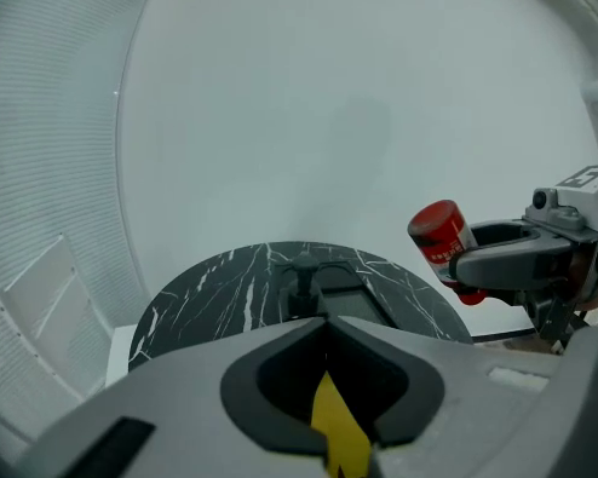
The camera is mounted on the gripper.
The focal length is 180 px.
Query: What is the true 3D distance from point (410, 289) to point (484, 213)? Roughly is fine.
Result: 65 cm.
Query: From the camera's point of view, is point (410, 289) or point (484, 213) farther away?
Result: Point (484, 213).
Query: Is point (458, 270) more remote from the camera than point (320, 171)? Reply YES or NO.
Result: NO.
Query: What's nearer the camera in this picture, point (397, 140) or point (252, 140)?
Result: Point (397, 140).
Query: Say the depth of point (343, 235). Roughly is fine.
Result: 81 cm.
